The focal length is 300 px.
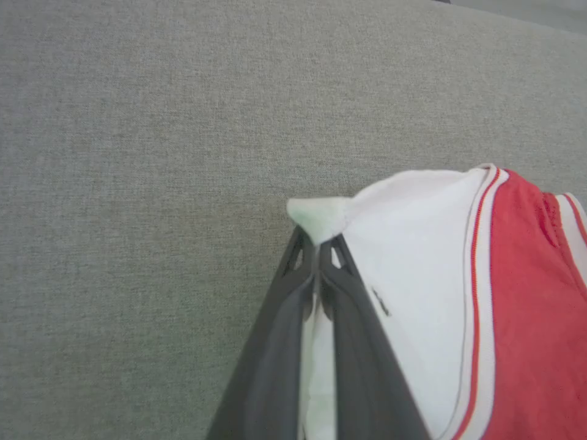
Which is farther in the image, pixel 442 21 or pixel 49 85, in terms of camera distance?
pixel 442 21

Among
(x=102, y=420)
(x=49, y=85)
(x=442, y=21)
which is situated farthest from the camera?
(x=442, y=21)

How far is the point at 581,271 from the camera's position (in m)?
0.175

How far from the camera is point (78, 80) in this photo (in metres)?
0.155

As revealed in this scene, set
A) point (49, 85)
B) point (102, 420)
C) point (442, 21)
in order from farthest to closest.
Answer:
point (442, 21), point (49, 85), point (102, 420)

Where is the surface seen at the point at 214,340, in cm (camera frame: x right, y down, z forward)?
(-3.6, 5.5, 14.0)

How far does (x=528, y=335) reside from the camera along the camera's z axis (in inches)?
6.18

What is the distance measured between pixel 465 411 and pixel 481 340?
35 mm

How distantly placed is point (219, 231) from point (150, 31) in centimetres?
12.6

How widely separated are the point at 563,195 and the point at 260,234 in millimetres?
203

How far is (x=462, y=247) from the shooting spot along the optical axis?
16.1 centimetres

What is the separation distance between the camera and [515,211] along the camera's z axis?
174mm

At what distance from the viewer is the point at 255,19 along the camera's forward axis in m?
0.184

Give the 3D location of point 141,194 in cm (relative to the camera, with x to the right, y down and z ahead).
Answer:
(-7.4, -1.3, 14.7)

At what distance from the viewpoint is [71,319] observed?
0.132 m

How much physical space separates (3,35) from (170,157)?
4.60 inches

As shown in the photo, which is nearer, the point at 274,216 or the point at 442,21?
the point at 274,216

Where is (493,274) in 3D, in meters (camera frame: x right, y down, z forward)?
(0.113, 0.031, 0.162)

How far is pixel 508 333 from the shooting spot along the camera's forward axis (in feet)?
0.507

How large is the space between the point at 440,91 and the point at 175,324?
0.706 ft

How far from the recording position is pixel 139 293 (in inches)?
5.45

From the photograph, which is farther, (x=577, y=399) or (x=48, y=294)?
(x=577, y=399)

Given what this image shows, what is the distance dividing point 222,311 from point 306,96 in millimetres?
129
